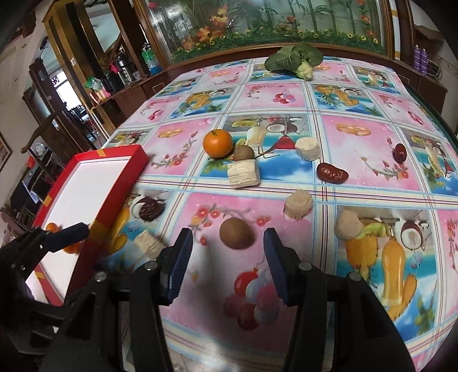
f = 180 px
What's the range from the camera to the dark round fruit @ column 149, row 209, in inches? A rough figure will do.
7 in
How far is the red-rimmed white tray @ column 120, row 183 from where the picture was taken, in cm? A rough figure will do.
20 cm
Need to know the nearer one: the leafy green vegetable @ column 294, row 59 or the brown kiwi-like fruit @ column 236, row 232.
the brown kiwi-like fruit
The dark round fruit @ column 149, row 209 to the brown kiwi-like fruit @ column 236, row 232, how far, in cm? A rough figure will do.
10 cm
